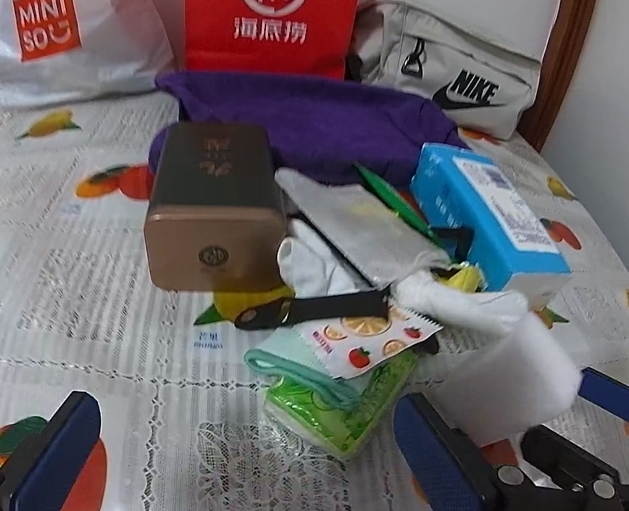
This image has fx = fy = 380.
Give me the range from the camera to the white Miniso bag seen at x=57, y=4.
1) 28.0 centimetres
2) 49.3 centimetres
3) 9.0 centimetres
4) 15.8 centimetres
1
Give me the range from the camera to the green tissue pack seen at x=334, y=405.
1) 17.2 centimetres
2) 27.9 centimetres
1
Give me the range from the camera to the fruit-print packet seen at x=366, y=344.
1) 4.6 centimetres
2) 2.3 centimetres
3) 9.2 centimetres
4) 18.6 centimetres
4
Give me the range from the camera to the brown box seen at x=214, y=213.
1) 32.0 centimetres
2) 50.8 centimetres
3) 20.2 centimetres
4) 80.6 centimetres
3
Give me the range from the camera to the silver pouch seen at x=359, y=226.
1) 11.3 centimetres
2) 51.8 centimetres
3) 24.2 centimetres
3
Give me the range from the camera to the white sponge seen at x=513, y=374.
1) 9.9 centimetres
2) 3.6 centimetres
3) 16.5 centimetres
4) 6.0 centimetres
3
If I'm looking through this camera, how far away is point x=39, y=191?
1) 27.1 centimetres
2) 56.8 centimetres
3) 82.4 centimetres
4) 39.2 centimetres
1
